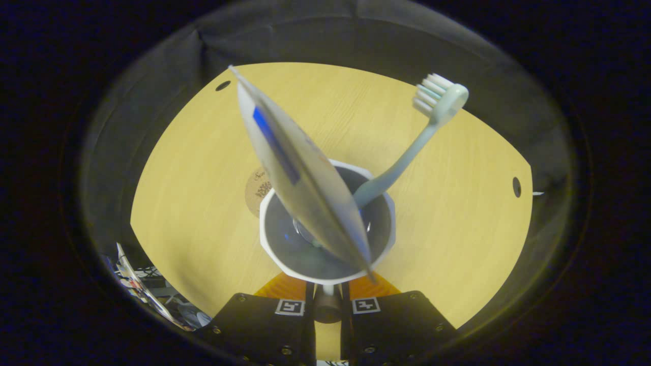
quick q: the surface at (x=228, y=104) under 0.68 m from the cam? True or false?
Answer: True
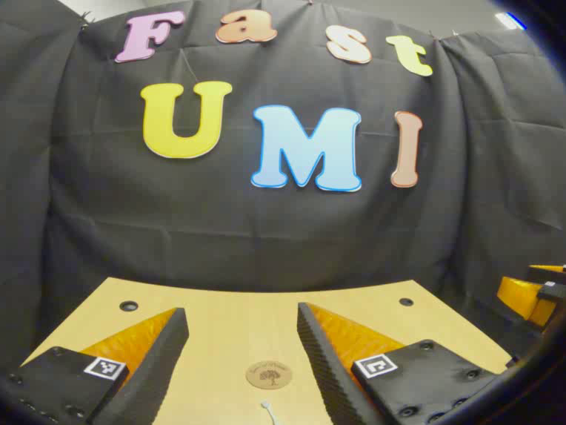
quick q: the surface at (x=158, y=238) under 0.5 m from the cam? True or false?
Answer: False
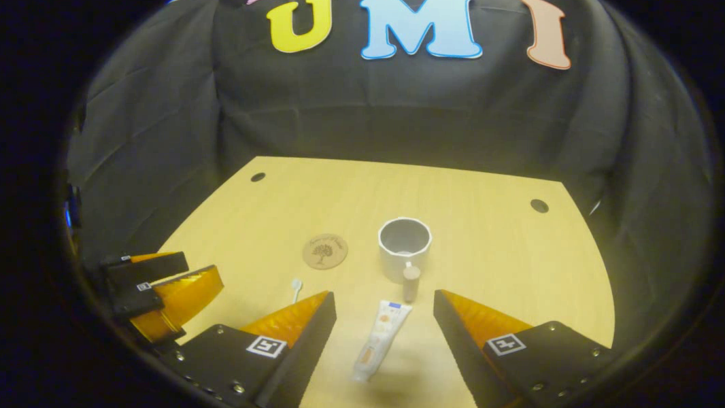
quick q: the surface at (x=484, y=343) under 0.027 m from the cam? True or false?
Answer: False
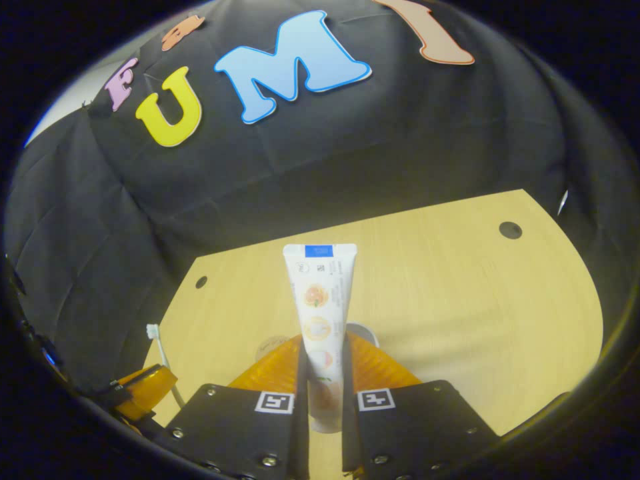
quick q: the surface at (x=147, y=297) under 2 m from the cam? True or false?
Answer: True
